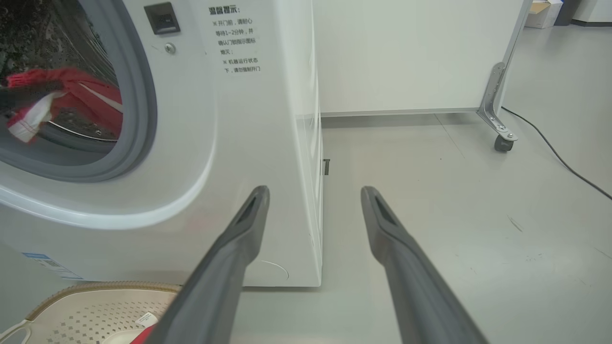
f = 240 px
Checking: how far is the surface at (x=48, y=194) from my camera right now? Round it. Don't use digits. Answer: thirty-one centimetres
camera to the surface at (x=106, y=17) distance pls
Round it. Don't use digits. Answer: seventeen centimetres
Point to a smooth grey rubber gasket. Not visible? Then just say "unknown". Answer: (x=140, y=95)
